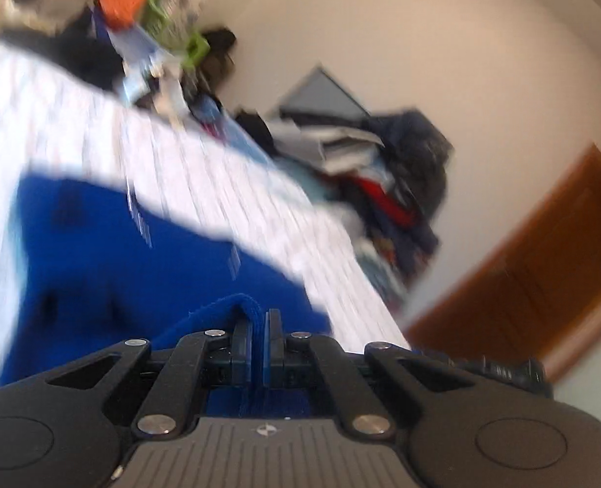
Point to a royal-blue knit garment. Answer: 113,257
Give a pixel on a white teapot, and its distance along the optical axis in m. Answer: White teapot not visible.
